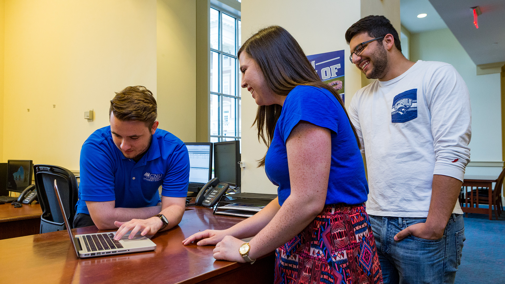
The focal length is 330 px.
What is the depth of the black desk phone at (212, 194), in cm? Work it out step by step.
Opposite edges: (218, 178), (196, 204)
Actual size across the view ≈ 22.2 cm
Apparent size = √((218 − 196)² + (204 − 178)²) = 34 px
Distance = focal length × actual size / apparent size = 330 × 22.2 / 34 = 215.5 cm
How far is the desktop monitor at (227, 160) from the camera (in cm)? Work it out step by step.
Opposite edges: (229, 141), (230, 185)
Actual size across the view ≈ 37.3 cm
Apparent size = √((230 − 229)² + (185 − 141)²) = 44 px
Distance = focal length × actual size / apparent size = 330 × 37.3 / 44 = 279.7 cm
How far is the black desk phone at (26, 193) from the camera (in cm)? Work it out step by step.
Opposite edges: (17, 201), (34, 184)
Actual size across the view ≈ 26.0 cm
Apparent size = √((34 − 17)² + (201 − 184)²) = 24 px
Distance = focal length × actual size / apparent size = 330 × 26.0 / 24 = 357.5 cm
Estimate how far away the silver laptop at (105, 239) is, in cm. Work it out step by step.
Opposite edges: (53, 184), (155, 248)
Actual size across the view ≈ 40.1 cm
Apparent size = √((155 − 53)² + (248 − 184)²) = 120 px
Distance = focal length × actual size / apparent size = 330 × 40.1 / 120 = 110.3 cm
